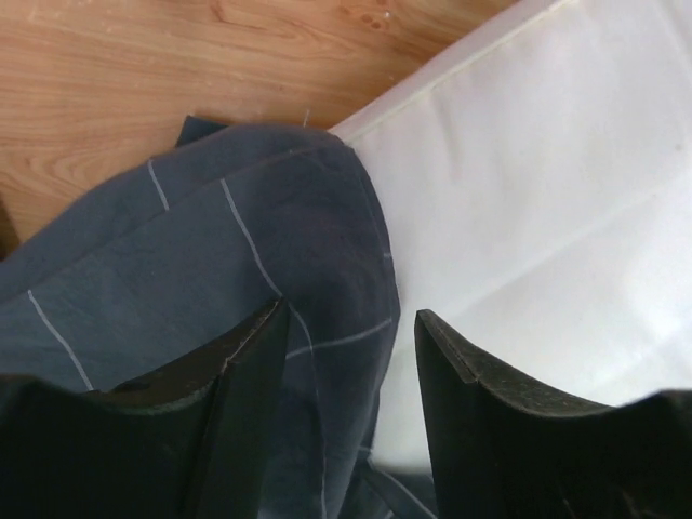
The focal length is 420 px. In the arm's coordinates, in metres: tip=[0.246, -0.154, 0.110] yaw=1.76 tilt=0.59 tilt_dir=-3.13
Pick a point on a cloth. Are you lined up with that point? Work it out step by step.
Cloth: at (255, 213)
Going straight down, the gripper lands at: (348, 307)
Error right in the image ≈ -0.034 m
Error up in the image ≈ 0.033 m
Image right, in the arm's axes = (cos(yaw), sin(yaw)) = (cos(1.76), sin(1.76)) = (-0.188, 0.982)
Image up, in the arm's axes = (-sin(yaw), cos(yaw)) = (-0.982, -0.188)
Move = error right × image right + error up × image up = -0.034 × (-0.188, 0.982) + 0.033 × (-0.982, -0.188) = (-0.026, -0.040) m
Goal = tip + move = (0.246, -0.154) + (-0.026, -0.040) = (0.220, -0.194) m
Distance to move = √((-0.026)² + (-0.040)²) = 0.048 m
Lined up (within 0.02 m)? 0.048 ≥ 0.02, so no
